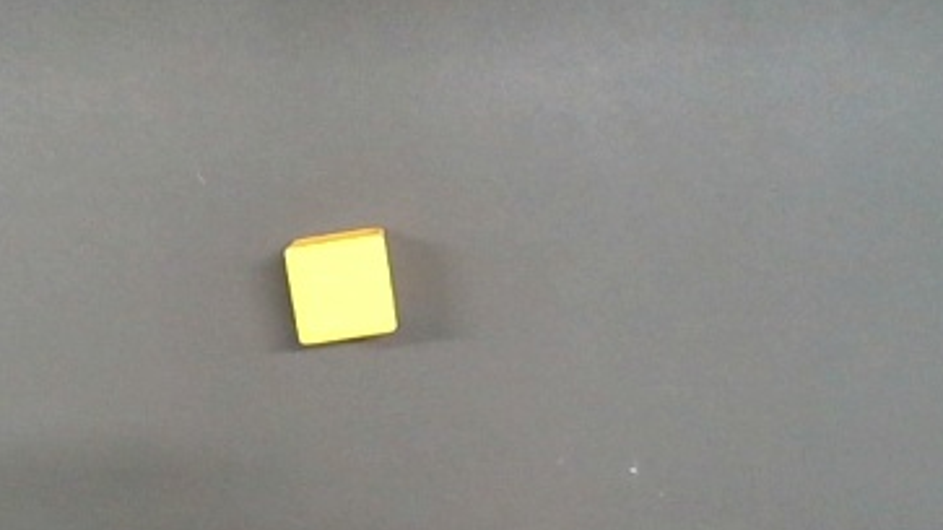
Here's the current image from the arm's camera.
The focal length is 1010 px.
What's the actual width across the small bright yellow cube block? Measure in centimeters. Approximately 5.0 cm
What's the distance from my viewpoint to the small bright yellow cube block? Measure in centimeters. Approximately 50.8 cm
